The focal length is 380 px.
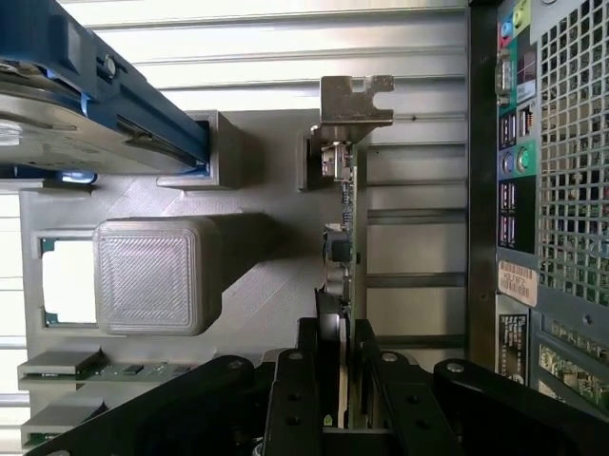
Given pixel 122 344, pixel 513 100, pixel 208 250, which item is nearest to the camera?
pixel 208 250

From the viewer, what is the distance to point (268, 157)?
22.8 cm

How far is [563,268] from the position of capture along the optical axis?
153 mm

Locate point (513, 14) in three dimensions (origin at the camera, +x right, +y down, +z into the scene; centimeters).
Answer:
(10.6, -11.0, 18.8)

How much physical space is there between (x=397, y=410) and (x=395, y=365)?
0.03 m

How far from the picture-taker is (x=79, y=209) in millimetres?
234

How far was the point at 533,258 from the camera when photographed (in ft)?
0.57

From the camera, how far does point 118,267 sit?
0.09m

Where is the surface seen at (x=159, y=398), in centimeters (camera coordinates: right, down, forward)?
(-3.4, 3.9, 8.7)

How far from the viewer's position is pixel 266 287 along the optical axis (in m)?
0.23

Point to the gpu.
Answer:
(347, 203)

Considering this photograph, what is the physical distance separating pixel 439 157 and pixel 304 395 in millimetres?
184

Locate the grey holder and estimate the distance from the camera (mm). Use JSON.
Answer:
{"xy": [267, 286], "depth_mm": 231}

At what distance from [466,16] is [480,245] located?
0.13 meters

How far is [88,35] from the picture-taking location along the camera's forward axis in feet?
0.30

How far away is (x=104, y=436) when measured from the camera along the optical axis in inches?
2.88

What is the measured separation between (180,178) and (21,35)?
0.12 meters

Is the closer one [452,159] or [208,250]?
[208,250]

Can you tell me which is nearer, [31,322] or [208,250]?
[208,250]
